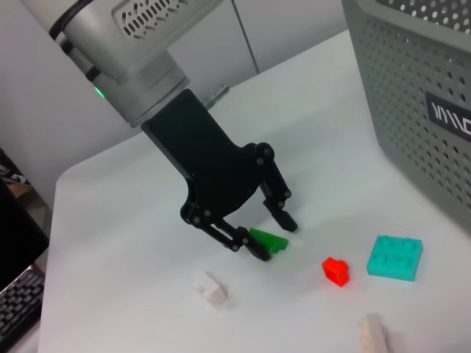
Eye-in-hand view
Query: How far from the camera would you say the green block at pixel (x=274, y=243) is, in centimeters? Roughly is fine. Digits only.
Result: 37
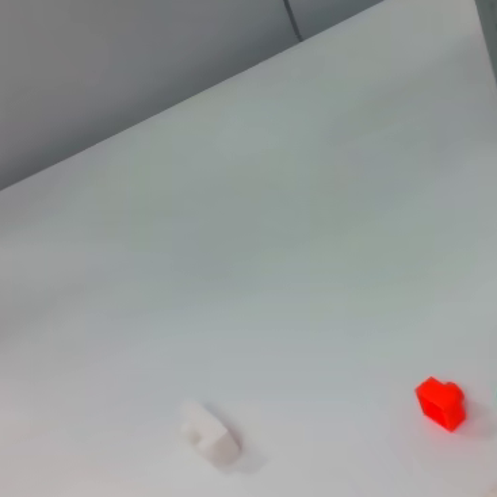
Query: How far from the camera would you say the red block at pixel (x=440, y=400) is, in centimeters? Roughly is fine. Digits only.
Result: 32
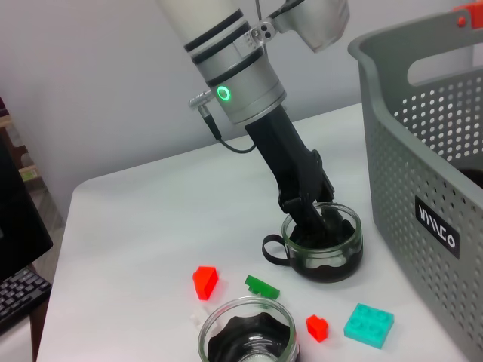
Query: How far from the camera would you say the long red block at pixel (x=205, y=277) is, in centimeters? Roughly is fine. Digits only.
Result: 46
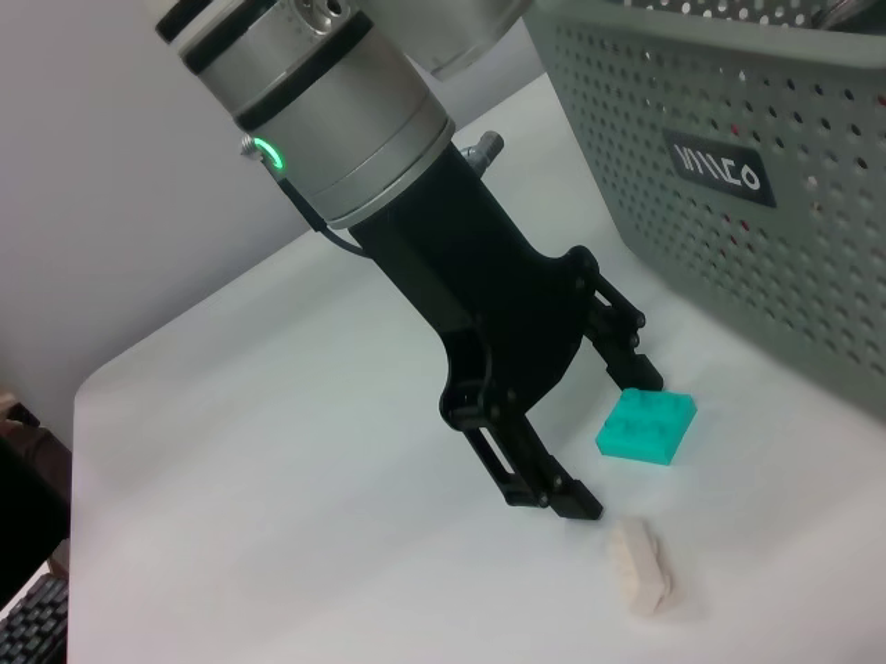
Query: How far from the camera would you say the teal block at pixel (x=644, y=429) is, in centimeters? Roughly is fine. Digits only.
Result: 35
